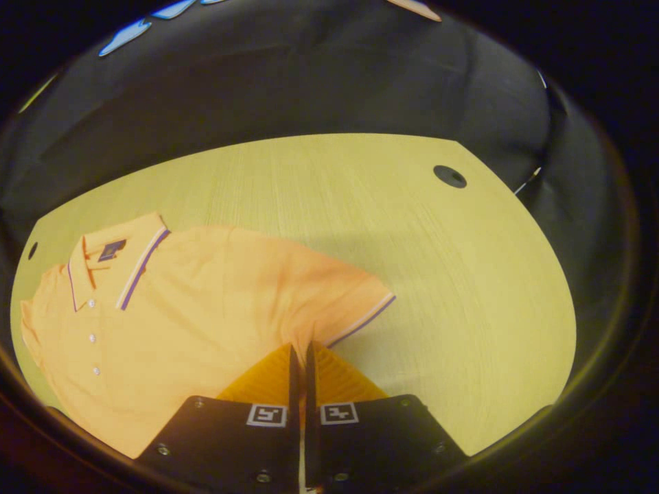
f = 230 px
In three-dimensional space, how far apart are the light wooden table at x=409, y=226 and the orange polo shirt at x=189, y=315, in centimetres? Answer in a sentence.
A straight line from the light wooden table at x=409, y=226 to the orange polo shirt at x=189, y=315 would be 22 cm long.
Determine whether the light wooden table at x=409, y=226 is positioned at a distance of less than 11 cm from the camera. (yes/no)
no
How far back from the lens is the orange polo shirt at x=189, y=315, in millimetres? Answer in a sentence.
Measured from the camera, the orange polo shirt at x=189, y=315 is 140 mm away.
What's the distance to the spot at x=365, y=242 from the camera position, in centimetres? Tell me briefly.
The spot at x=365, y=242 is at a depth of 20 cm.
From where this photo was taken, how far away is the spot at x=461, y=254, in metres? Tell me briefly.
The depth of the spot at x=461, y=254 is 0.19 m.
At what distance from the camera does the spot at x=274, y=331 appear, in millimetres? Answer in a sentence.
The z-distance from the camera to the spot at x=274, y=331 is 141 mm.
